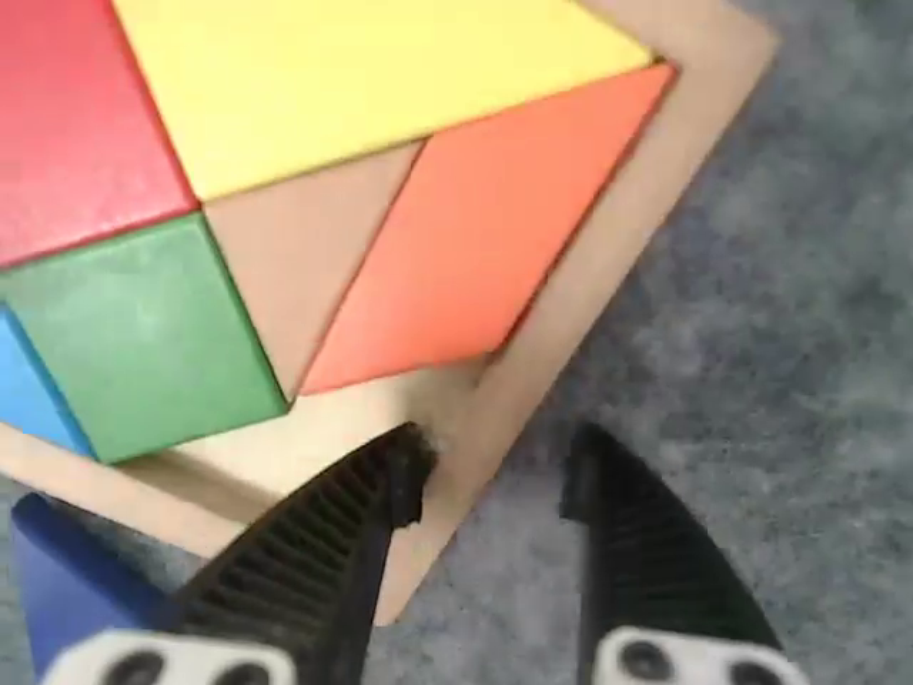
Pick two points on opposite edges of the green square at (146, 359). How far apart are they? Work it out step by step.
Physical span ≈ 3.7 cm
Edges: (95, 243), (183, 441)
Span in pixels = √((183 - 95)² + (441 - 243)²) = 217 px
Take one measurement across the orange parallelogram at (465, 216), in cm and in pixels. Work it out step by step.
Physical span ≈ 2.7 cm
Edges: (407, 178), (549, 271)
Span in pixels = √((549 - 407)² + (271 - 178)²) = 170 px
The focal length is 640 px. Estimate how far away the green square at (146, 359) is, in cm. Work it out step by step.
Depth = focal length · physical span / span in pixels = 640 · 3.7 / 217 = 10.9 cm
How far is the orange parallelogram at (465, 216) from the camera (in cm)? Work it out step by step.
Depth = focal length · physical span / span in pixels = 640 · 2.7 / 170 = 10.2 cm
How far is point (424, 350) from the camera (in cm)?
11.0
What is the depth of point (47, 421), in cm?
11.2
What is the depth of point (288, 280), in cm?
10.6
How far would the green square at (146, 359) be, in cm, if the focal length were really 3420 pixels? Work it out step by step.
Depth = focal length · physical span / span in pixels = 3420 · 3.7 / 217 = 58.3 cm
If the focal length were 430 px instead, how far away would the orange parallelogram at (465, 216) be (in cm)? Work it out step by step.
Depth = focal length · physical span / span in pixels = 430 · 2.7 / 170 = 6.8 cm
